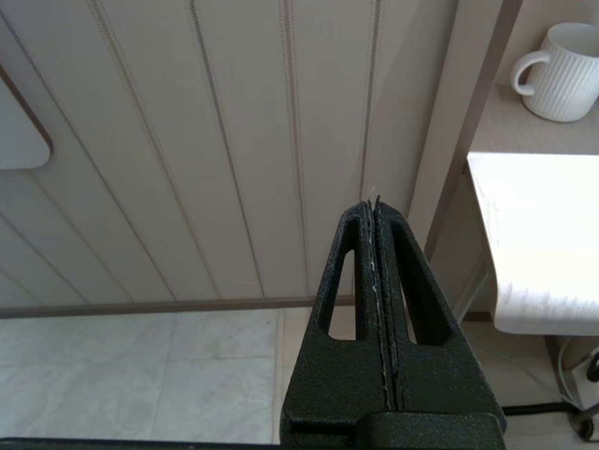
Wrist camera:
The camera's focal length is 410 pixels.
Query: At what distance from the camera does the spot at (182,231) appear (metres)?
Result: 0.994
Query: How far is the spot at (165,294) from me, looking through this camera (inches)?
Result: 49.3
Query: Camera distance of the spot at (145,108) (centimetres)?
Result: 71.0
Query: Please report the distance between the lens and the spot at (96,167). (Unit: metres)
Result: 0.829
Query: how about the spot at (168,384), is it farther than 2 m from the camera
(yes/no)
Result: No
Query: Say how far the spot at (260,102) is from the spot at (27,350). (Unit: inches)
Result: 41.6
